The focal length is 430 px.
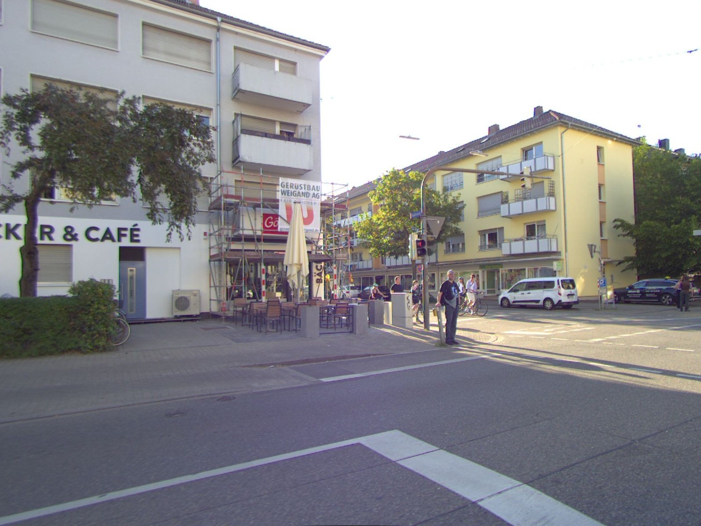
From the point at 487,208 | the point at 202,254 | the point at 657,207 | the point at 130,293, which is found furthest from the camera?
the point at 487,208

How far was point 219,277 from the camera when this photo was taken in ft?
58.7

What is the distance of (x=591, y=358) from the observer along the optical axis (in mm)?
7733

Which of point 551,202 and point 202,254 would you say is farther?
point 551,202

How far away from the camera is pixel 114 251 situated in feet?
52.5

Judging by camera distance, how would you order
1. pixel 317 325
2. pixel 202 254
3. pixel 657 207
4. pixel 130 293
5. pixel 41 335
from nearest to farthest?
pixel 41 335, pixel 317 325, pixel 130 293, pixel 202 254, pixel 657 207

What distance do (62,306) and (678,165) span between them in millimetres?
35176

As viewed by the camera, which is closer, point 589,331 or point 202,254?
point 589,331

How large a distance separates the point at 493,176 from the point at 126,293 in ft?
93.0

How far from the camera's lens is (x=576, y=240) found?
3083cm

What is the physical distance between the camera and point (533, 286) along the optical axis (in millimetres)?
25011

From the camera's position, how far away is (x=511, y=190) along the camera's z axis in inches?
1309

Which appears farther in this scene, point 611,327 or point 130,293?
point 130,293

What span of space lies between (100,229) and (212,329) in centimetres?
665

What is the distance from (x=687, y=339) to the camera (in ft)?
32.2

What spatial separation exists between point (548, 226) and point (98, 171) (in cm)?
2938

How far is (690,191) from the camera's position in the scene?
27242 mm

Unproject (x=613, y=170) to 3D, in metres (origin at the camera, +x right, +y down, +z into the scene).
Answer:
(20.56, -6.93, 33.65)

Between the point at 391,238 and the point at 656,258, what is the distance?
20.4 metres

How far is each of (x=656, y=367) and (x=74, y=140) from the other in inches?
461

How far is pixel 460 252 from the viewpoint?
125ft

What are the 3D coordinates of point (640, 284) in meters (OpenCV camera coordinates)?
(17.32, 1.24, 25.58)

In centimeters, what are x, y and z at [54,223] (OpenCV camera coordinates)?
(-1031, -132, 1513)
